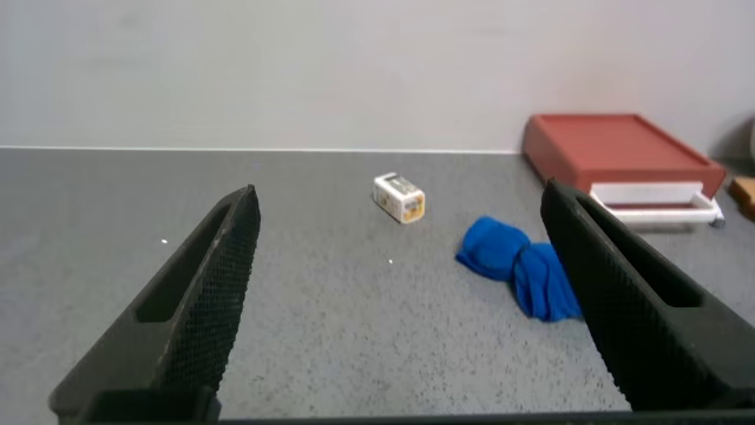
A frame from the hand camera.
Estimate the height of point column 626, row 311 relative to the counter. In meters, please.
approx. 0.260 m
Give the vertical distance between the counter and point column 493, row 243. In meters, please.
approx. 0.039 m
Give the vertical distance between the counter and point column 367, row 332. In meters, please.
approx. 0.000 m
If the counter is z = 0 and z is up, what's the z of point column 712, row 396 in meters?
approx. 0.264 m
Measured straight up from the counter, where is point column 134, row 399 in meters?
approx. 0.269 m
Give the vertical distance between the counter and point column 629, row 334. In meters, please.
approx. 0.256 m
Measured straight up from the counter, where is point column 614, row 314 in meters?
approx. 0.256 m
